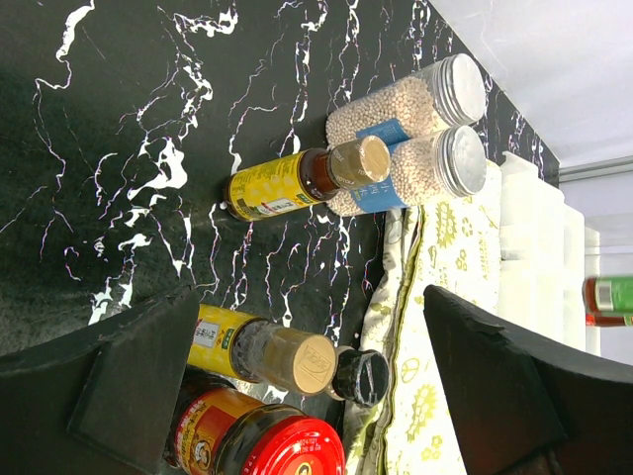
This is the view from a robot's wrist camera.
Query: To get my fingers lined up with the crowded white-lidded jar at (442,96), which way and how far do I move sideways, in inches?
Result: 4.0 inches to the right
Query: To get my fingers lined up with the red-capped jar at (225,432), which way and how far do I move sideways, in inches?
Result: 2.0 inches to the left
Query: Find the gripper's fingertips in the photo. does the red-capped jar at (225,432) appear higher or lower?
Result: lower
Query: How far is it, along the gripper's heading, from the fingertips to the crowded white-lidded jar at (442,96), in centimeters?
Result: 20.9 centimeters
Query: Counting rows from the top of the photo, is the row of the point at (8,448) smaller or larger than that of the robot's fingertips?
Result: larger
